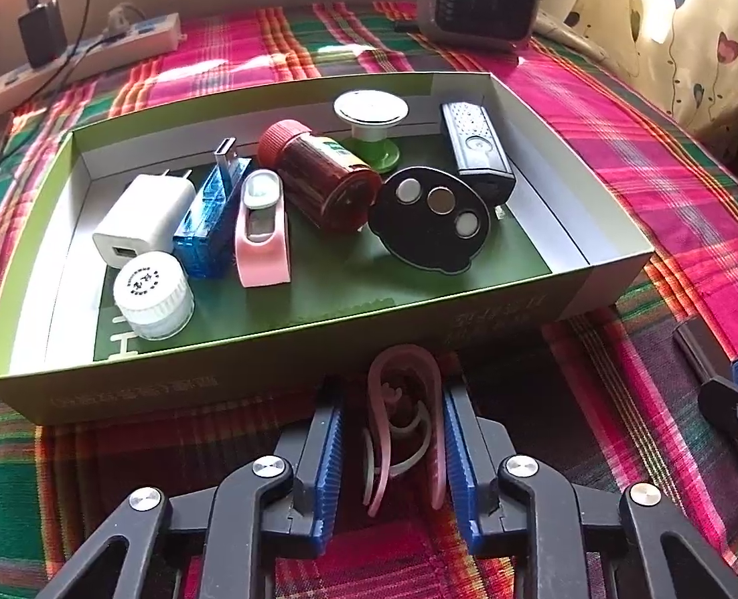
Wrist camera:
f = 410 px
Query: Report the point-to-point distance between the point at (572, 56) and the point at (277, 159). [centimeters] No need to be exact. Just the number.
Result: 40
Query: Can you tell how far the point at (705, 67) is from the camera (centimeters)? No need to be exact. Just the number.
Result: 35
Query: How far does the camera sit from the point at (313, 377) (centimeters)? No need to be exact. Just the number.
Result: 13
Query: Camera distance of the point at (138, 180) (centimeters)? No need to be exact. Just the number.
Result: 16
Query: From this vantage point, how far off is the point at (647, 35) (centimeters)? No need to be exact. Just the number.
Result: 38
